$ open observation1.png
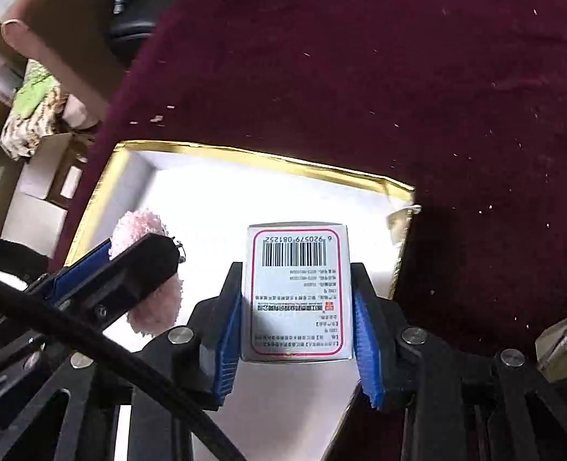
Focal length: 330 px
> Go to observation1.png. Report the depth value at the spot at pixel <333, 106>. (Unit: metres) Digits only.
0.212
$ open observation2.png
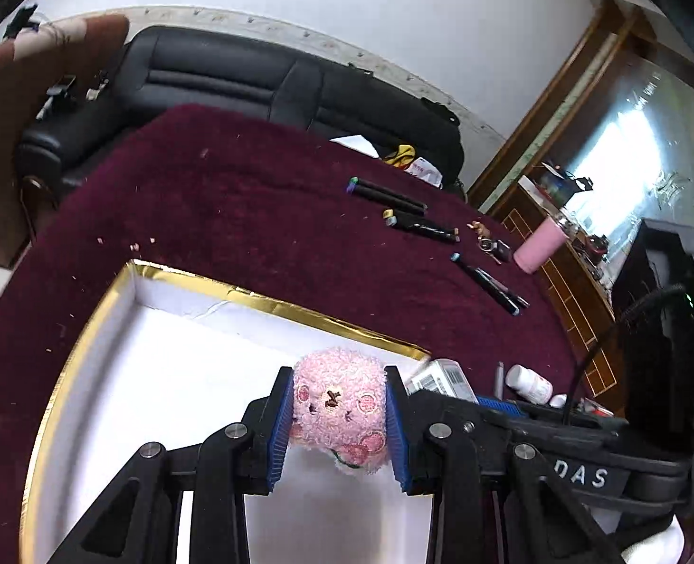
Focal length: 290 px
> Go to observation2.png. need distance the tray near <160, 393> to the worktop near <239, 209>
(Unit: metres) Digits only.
0.200
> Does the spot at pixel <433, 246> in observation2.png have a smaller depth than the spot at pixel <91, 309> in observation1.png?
No
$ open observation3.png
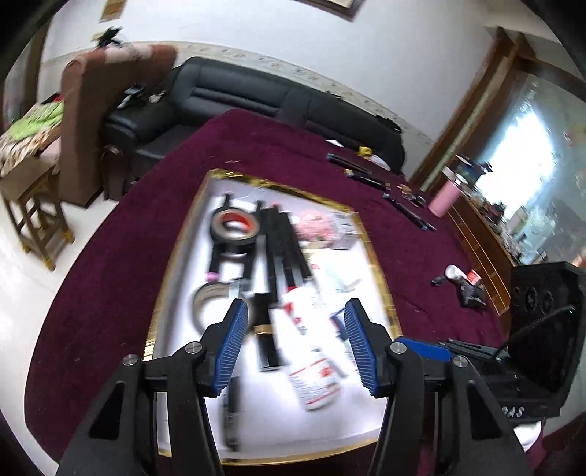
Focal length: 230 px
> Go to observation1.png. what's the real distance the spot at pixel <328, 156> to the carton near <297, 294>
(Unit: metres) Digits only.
0.124
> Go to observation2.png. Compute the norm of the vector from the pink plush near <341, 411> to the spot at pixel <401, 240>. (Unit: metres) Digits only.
0.315
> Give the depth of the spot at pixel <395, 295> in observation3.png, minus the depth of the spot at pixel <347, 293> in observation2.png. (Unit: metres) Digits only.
0.041
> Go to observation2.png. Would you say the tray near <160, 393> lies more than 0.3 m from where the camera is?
No
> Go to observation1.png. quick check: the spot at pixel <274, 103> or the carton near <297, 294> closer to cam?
carton near <297, 294>
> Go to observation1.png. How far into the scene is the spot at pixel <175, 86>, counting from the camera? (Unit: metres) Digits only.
0.292
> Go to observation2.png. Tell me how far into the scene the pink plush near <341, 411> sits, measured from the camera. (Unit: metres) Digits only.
0.101
